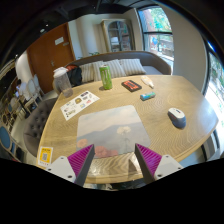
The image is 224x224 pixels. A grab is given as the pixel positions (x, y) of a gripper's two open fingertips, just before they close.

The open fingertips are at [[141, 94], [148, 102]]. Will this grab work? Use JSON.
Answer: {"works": true}

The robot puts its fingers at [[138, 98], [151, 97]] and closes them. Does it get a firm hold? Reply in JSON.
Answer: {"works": false, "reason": "finger_hits_object"}

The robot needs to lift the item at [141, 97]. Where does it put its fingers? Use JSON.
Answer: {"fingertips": [[138, 96], [149, 100]]}

